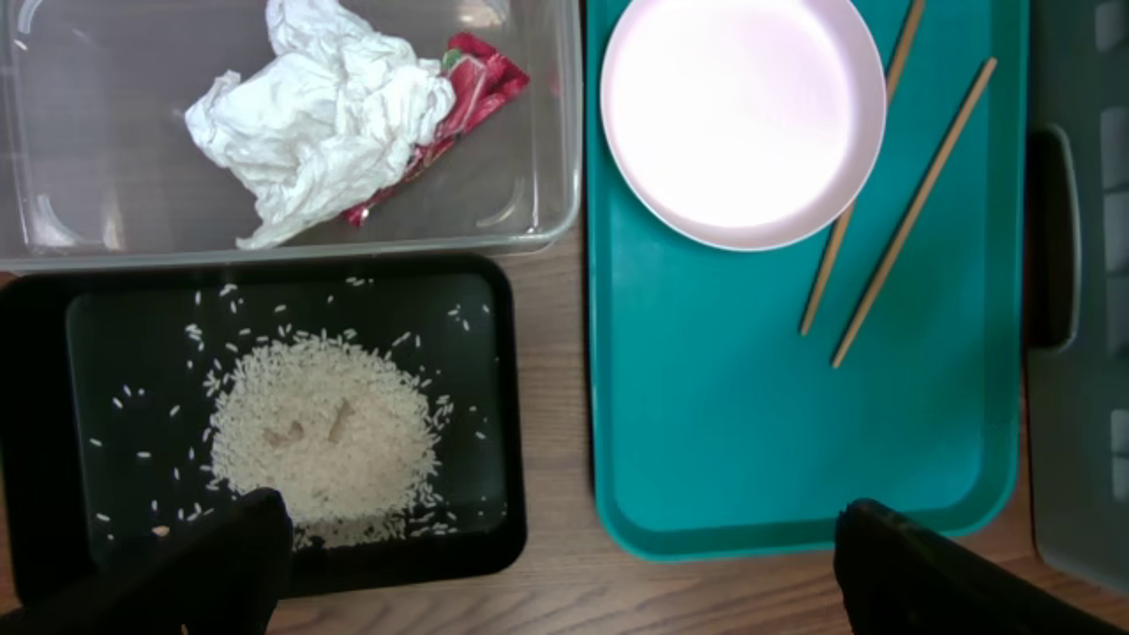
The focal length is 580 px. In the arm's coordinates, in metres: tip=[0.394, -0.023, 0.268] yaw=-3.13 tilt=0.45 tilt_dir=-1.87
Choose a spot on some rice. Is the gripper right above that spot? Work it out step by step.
Rice: pixel (346, 461)
Where the gripper would land: (503, 359)
Offset right in the image ≈ -0.097 m
Offset up in the image ≈ -0.063 m
Image right, in the arm's axes = (cos(yaw), sin(yaw)) = (cos(-3.13), sin(-3.13)) = (-1.000, -0.012)
Image up, in the arm's axes = (-sin(yaw), cos(yaw)) = (0.012, -1.000)
Move = offset right × image right + offset up × image up = -0.097 × (-1.000, -0.012) + (-0.063) × (0.012, -1.000) = (0.096, 0.064) m
Goal = tip + move = (0.394, -0.023) + (0.096, 0.064) = (0.490, 0.041) m
Length of the move = √(0.096² + 0.064²) = 0.115 m
Lined up (within 0.02 m)? 0.115 ≥ 0.02, so no
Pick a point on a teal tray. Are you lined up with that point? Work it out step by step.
Teal tray: pixel (750, 438)
Where the gripper would land: (503, 359)
Offset right in the image ≈ 0.166 m
Offset up in the image ≈ -0.055 m
Image right, in the arm's axes = (cos(yaw), sin(yaw)) = (cos(-3.13), sin(-3.13)) = (-1.000, -0.012)
Image up, in the arm's axes = (-sin(yaw), cos(yaw)) = (0.012, -1.000)
Move = offset right × image right + offset up × image up = 0.166 × (-1.000, -0.012) + (-0.055) × (0.012, -1.000) = (-0.167, 0.053) m
Goal = tip + move = (0.394, -0.023) + (-0.167, 0.053) = (0.227, 0.030) m
Length of the move = √((-0.167)² + 0.053²) = 0.175 m
Lined up (within 0.02 m)? 0.175 ≥ 0.02, so no
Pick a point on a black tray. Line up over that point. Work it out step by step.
Black tray: pixel (124, 346)
Where the gripper would land: (503, 359)
Offset right in the image ≈ -0.223 m
Offset up in the image ≈ 0.009 m
Image right, in the arm's axes = (cos(yaw), sin(yaw)) = (cos(-3.13), sin(-3.13)) = (-1.000, -0.012)
Image up, in the arm's axes = (-sin(yaw), cos(yaw)) = (0.012, -1.000)
Move = offset right × image right + offset up × image up = -0.223 × (-1.000, -0.012) + 0.009 × (0.012, -1.000) = (0.223, -0.006) m
Goal = tip + move = (0.394, -0.023) + (0.223, -0.006) = (0.617, -0.029) m
Length of the move = √(0.223² + (-0.006)²) = 0.223 m
Lined up already (within 0.02 m)? 0.223 ≥ 0.02, so no
